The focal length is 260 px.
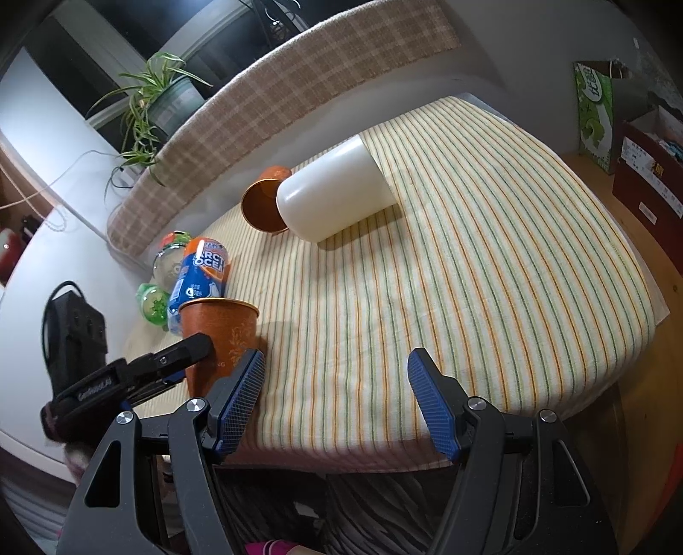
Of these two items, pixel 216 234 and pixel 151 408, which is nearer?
pixel 151 408

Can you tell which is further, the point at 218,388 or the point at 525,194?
the point at 525,194

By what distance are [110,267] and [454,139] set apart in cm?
82.6

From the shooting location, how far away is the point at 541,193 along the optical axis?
15.5cm

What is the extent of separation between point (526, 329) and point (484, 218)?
3.68 inches

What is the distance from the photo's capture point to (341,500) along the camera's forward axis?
0.22 metres

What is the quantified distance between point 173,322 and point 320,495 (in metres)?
0.27

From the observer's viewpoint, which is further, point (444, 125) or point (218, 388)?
point (444, 125)

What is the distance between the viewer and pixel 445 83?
323mm

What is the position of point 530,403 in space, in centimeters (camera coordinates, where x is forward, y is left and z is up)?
(10.4, -10.7, -6.6)

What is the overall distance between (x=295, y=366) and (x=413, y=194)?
0.19 m

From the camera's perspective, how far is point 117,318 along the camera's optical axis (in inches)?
20.30

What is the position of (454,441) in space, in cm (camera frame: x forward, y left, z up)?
(6.0, -3.4, -4.5)

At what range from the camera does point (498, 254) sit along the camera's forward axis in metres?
0.16

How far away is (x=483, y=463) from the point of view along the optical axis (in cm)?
4.6

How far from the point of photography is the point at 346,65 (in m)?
0.30

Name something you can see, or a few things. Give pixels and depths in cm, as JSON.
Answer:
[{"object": "plant", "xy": [162, 98], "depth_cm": 37.4}, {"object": "plaid-covered ledge", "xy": [299, 77], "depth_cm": 31.7}]

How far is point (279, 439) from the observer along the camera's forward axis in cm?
16.9
